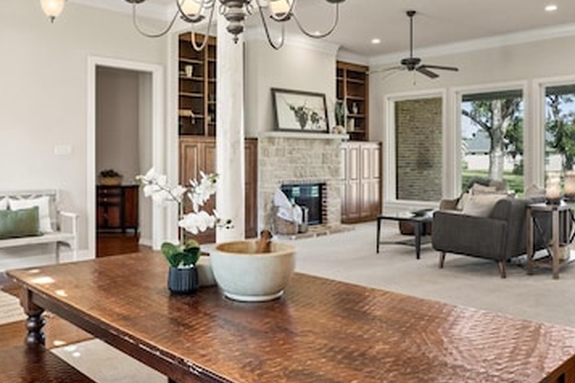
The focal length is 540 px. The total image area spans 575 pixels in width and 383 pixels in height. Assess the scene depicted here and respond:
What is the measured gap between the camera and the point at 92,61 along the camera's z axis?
5.77 meters

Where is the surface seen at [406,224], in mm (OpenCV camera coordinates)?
(1611, 438, 7562)

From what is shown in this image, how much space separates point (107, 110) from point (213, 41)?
85.4 inches

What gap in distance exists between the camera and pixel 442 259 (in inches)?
227

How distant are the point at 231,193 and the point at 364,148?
5881 mm

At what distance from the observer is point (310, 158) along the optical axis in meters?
8.52

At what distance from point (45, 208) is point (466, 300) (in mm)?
3973

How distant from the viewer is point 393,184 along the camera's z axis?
1017 cm

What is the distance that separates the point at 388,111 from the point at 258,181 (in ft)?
11.2

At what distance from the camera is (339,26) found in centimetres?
752

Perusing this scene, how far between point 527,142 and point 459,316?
24.1 ft

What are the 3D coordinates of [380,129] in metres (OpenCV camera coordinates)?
(1.71, -1.17, 10.11)

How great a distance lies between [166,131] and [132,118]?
1.87 meters

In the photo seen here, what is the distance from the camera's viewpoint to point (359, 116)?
1012 centimetres

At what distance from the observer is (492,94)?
8779mm

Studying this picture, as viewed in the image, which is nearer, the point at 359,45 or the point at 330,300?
the point at 330,300

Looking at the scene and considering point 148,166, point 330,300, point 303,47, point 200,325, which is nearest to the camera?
point 200,325

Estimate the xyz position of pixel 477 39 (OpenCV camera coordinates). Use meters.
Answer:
(2.96, -2.40, 8.58)

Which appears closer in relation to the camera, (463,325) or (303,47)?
(463,325)

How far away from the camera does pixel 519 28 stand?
7.90 metres

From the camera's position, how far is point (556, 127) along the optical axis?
8.12 m

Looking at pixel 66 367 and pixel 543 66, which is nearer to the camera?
pixel 66 367

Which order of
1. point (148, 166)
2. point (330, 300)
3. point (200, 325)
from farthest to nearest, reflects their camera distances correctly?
point (148, 166), point (330, 300), point (200, 325)
